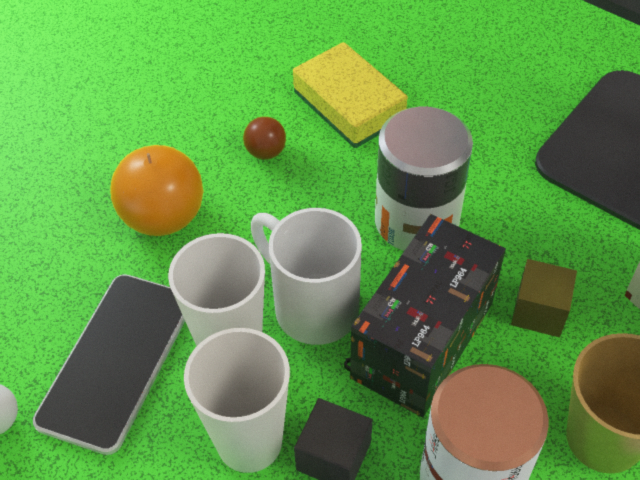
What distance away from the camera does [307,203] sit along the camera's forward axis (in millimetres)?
825

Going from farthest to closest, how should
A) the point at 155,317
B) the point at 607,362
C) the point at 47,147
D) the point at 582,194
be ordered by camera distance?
the point at 47,147 > the point at 582,194 > the point at 155,317 > the point at 607,362

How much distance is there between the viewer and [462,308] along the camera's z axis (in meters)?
0.663

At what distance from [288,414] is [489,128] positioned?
351 mm

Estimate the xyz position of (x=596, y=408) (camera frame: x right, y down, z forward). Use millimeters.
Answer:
(210, 128, 696)

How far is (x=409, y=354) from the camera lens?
2.102ft

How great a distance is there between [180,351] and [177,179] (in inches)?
5.57

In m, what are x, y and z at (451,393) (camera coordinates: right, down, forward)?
(0.084, 0.098, 0.588)

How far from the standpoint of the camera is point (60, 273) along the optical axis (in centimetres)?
78.4

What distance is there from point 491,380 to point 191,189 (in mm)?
310

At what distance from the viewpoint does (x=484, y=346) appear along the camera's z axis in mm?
734

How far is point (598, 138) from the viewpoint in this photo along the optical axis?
853 mm

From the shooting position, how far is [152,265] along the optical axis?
0.787 m

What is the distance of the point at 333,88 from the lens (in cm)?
86.8

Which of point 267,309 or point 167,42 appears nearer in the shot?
point 267,309

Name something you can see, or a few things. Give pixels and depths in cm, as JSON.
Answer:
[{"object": "cube", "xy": [544, 298], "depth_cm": 71.3}]

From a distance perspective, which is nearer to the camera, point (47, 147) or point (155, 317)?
point (155, 317)

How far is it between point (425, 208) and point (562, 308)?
13.2 cm
